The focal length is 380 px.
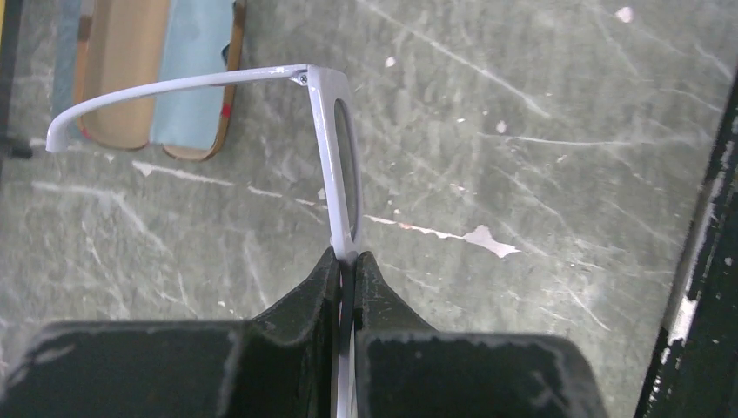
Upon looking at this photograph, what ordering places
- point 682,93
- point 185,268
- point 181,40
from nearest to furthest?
point 682,93 → point 181,40 → point 185,268

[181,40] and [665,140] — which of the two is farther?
[181,40]

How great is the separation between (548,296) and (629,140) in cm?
12.0

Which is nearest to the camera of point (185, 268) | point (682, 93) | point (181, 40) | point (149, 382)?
point (149, 382)

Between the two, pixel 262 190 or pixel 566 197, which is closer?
pixel 566 197

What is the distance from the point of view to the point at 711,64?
24.2 cm

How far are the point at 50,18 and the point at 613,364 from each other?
54.5 cm

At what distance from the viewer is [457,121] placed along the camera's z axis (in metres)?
0.274

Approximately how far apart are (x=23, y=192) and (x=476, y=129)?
1.363ft

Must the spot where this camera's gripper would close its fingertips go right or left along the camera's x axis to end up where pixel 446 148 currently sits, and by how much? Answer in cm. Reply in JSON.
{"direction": "right", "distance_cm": 6.3}

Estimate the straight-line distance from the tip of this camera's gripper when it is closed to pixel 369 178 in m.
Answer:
0.146

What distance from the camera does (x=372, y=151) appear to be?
0.287 metres

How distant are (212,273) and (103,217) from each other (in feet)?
0.388

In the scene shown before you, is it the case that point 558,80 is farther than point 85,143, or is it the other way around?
point 85,143

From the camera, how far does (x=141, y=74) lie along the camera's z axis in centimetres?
29.1

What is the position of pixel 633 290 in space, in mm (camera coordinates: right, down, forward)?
(183, 55, 257)

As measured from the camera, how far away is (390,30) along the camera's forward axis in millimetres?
280

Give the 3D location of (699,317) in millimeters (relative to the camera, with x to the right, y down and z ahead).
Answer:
(222, 71, 249)

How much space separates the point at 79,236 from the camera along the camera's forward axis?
1.124 feet

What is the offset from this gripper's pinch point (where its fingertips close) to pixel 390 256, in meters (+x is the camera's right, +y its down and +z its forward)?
(0.023, 0.017, 0.139)

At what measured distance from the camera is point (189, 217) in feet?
1.050

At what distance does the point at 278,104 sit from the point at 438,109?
12.5 cm

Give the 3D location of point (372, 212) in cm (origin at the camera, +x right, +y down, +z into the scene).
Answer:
(0.4, 0.0, 28.9)

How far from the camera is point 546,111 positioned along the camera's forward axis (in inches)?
10.32

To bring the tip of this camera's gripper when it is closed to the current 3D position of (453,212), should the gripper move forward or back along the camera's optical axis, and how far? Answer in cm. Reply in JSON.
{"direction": "forward", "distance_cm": 12.8}

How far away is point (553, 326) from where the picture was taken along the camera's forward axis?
0.880 ft

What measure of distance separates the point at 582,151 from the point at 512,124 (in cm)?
5.1
